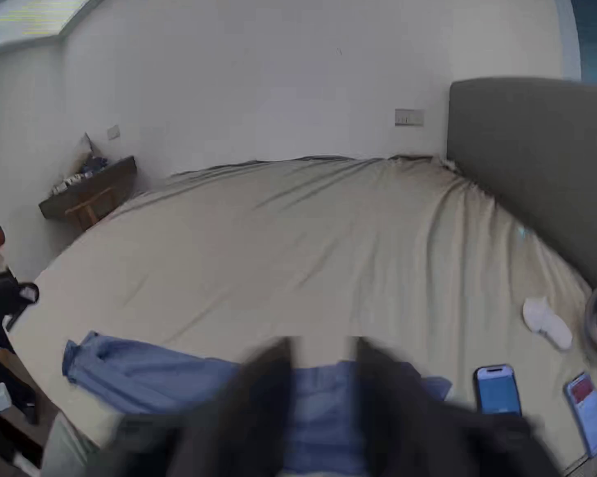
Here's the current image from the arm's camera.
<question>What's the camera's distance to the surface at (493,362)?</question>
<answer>I'd say 24.3 centimetres.</answer>
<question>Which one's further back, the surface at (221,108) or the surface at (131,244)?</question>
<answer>It would be the surface at (221,108).</answer>
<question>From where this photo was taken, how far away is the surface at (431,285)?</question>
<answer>About 40.9 centimetres from the camera.</answer>
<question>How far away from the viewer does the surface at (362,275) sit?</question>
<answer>46.6 centimetres from the camera.</answer>
